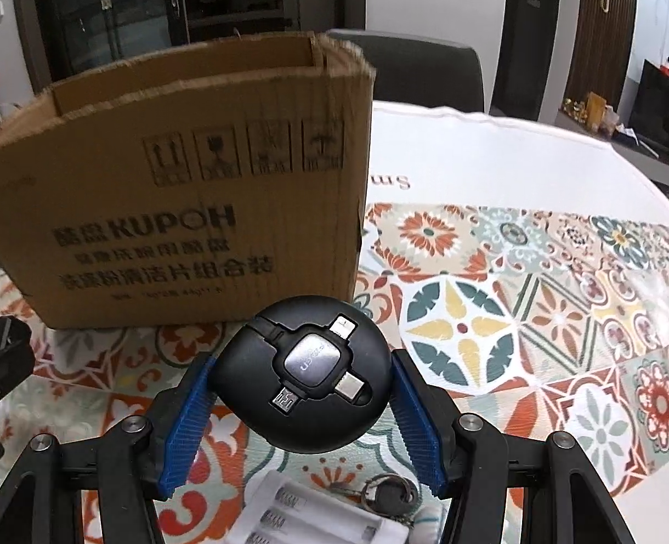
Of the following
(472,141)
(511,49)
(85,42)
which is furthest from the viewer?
(511,49)

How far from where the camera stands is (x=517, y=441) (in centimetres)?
7.1

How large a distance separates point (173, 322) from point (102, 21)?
1591mm

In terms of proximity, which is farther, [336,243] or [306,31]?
[306,31]

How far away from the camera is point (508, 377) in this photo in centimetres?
18.7

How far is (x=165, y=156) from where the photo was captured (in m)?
0.117

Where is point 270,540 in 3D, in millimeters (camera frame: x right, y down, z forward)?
(-25, 122, 116)

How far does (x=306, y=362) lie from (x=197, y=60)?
0.230m

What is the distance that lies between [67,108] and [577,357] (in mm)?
445

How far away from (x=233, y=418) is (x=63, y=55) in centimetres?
179.9

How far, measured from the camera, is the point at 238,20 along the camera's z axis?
7.425ft

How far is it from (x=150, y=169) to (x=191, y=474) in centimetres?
14.9

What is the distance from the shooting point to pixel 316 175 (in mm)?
138

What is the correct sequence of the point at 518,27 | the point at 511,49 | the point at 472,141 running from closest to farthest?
the point at 472,141 < the point at 518,27 < the point at 511,49

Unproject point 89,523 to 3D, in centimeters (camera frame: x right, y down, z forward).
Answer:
(-12.7, 13.8, 10.6)

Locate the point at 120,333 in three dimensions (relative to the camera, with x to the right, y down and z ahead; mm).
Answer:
(-145, 43, 195)

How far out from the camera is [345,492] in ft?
0.464

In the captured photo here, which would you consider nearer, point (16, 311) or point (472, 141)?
point (16, 311)

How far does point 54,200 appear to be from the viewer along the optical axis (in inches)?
4.55

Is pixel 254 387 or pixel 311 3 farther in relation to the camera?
pixel 311 3

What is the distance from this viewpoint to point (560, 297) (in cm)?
23.3

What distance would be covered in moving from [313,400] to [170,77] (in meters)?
0.246

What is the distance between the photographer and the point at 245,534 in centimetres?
11.1
